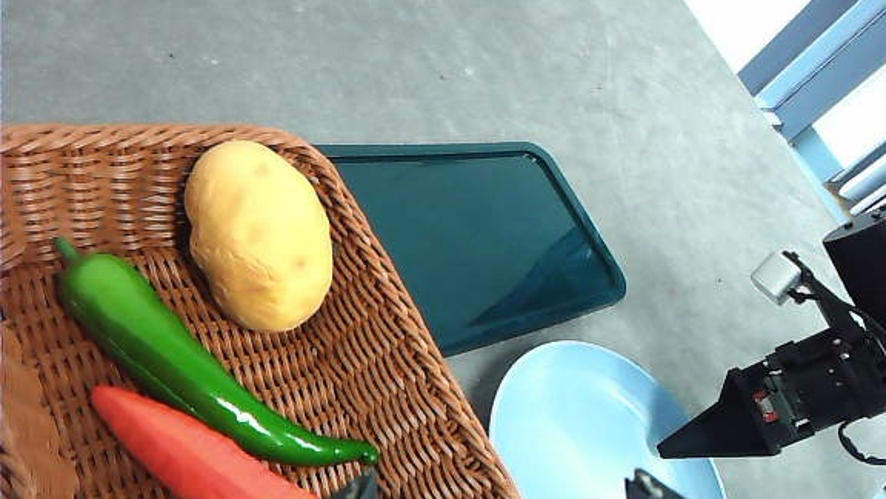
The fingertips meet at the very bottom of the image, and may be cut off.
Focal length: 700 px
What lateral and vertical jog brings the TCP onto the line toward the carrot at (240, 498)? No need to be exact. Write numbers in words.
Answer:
left eleven centimetres / down eight centimetres
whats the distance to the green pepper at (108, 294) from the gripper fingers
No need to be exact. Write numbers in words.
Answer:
twenty-five centimetres
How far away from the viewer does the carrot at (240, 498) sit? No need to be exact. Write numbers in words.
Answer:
twenty-nine centimetres
